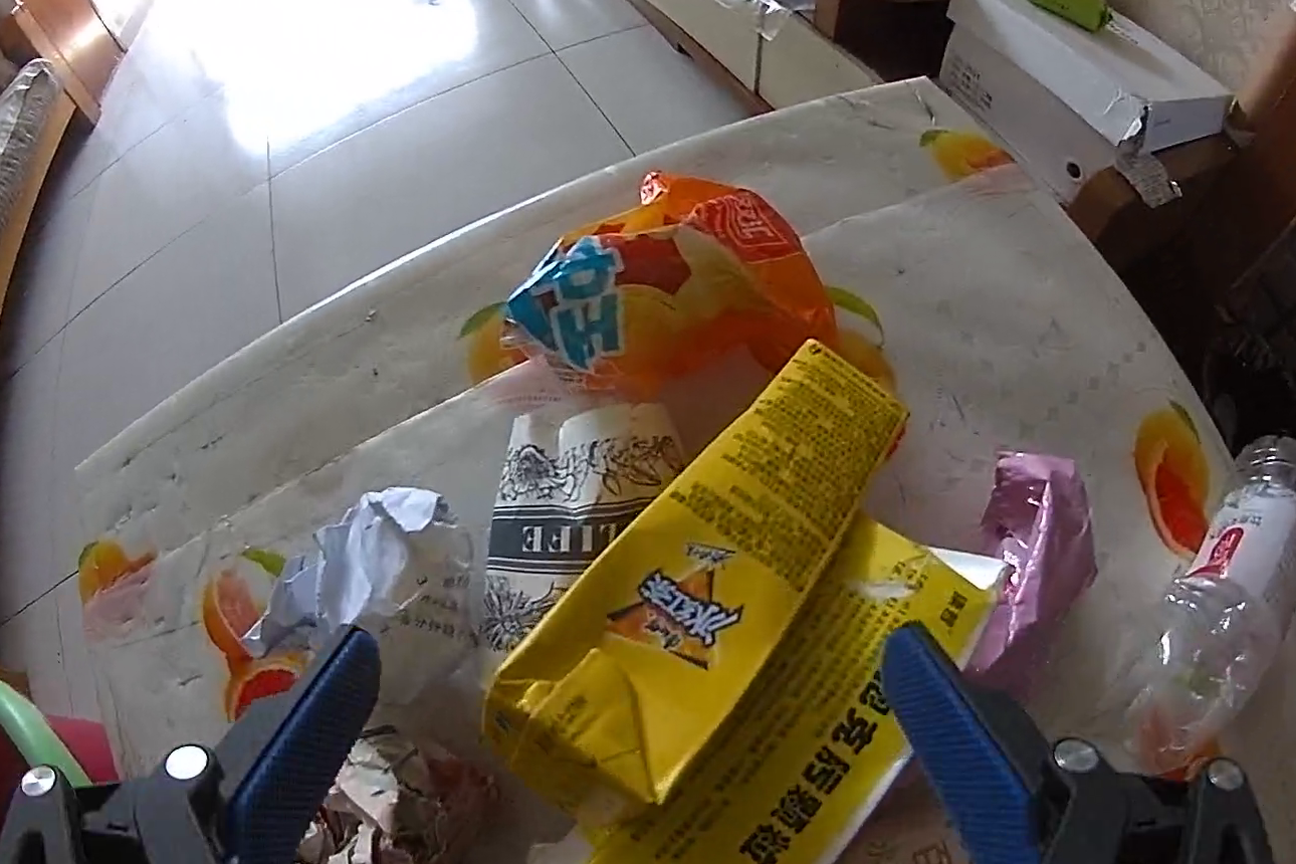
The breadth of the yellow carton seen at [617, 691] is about 1.4 inches.
